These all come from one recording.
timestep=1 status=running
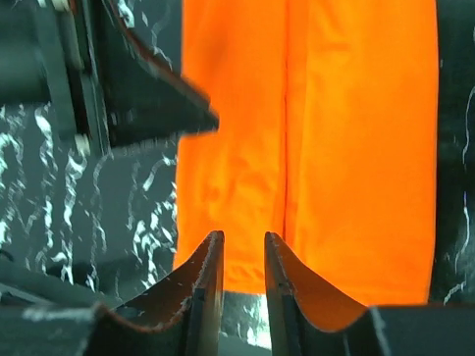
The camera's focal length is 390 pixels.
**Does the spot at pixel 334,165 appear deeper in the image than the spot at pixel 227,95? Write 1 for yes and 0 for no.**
0

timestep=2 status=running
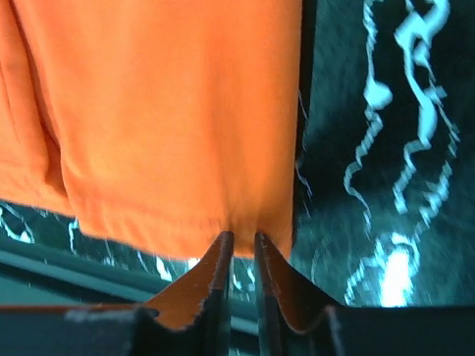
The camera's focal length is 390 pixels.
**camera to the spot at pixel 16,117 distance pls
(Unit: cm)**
16.0cm

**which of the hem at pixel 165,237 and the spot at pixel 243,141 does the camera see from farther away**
the hem at pixel 165,237

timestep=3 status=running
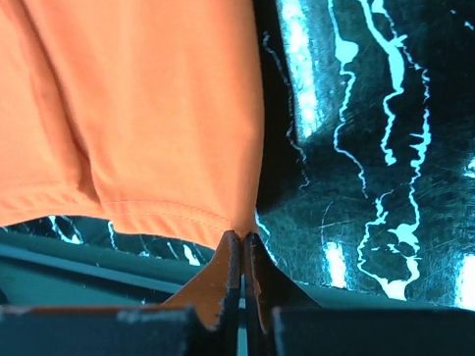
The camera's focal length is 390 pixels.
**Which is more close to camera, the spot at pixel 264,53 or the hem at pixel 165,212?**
the spot at pixel 264,53

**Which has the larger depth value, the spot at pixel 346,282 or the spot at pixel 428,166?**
the spot at pixel 346,282

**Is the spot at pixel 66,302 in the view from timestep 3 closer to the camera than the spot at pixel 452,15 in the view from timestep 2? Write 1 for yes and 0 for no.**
0

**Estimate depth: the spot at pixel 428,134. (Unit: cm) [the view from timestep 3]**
11.8cm

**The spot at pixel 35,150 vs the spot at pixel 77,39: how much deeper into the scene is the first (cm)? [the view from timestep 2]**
3.0cm

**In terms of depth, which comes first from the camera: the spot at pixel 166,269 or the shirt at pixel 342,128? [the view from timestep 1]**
the shirt at pixel 342,128

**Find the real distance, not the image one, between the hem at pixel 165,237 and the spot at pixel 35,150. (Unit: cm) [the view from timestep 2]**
6.8cm

